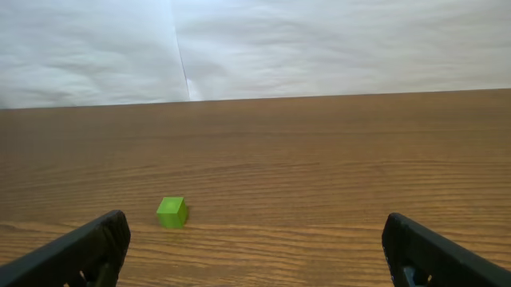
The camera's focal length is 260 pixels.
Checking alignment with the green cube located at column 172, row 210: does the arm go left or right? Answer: left
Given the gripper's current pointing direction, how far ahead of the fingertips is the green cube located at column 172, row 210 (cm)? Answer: 14.0 cm
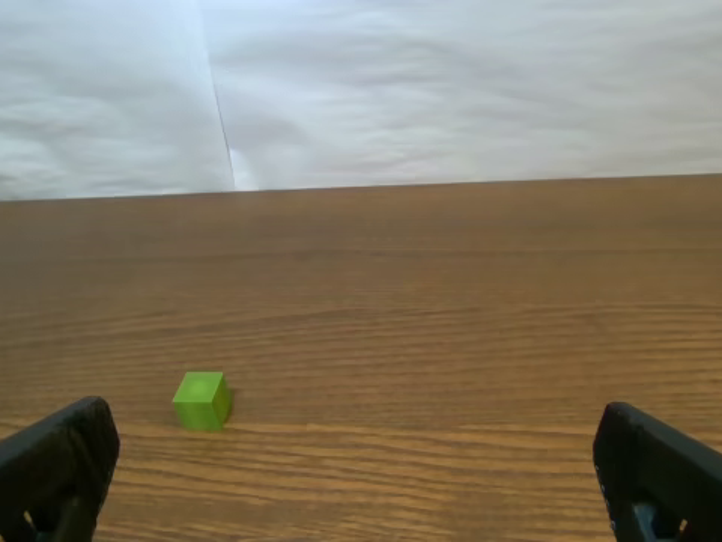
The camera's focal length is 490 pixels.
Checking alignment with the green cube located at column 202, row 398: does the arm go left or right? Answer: left
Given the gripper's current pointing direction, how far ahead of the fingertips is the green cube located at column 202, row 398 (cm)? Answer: 14.1 cm
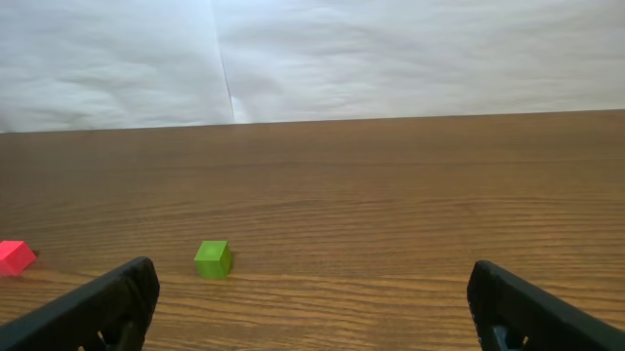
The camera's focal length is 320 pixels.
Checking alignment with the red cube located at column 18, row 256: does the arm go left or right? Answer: left
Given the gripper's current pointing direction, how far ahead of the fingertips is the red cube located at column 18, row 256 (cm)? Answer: 15.0 cm
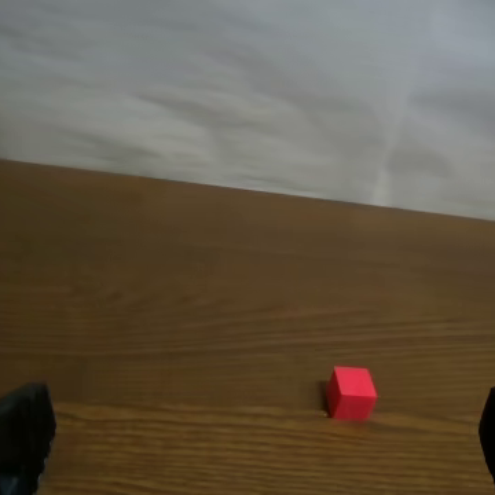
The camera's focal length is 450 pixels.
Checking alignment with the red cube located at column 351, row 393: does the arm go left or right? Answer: right
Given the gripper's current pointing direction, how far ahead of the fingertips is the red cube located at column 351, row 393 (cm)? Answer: 15.9 cm
